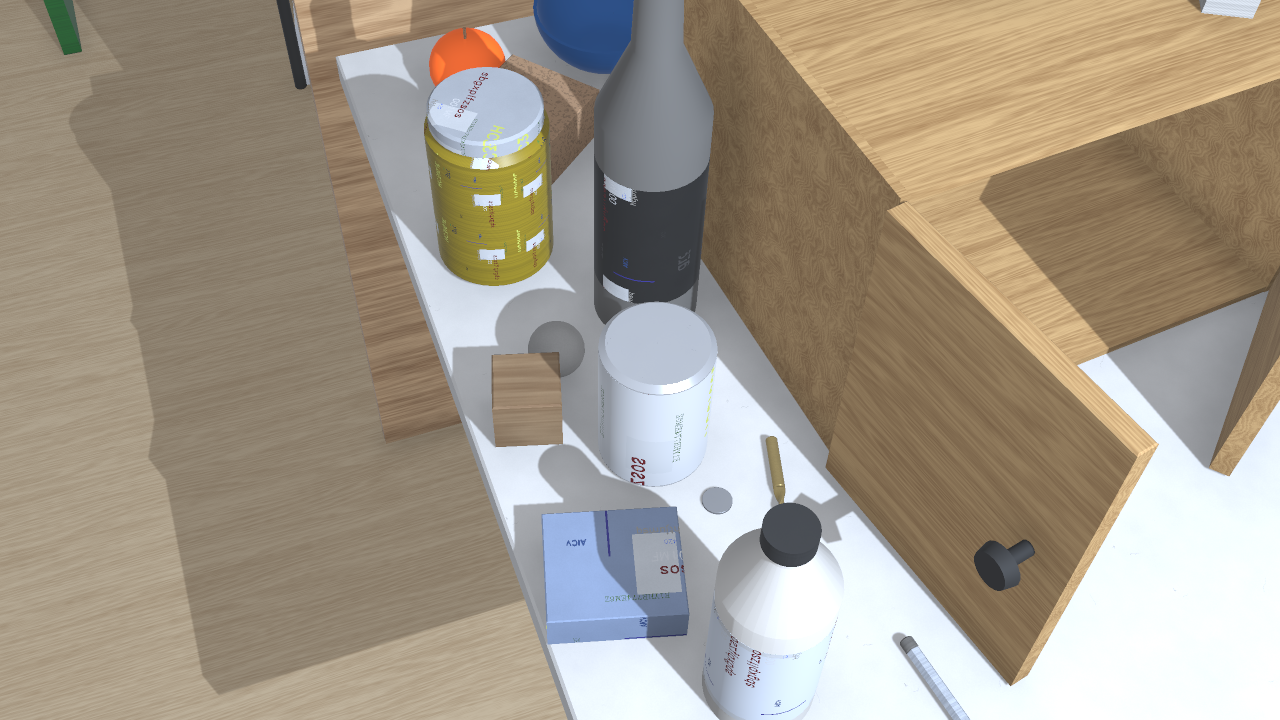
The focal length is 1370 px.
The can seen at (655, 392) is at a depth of 827 mm.
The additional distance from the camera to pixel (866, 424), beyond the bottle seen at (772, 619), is 142 mm.
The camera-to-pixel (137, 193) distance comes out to 2226 mm.
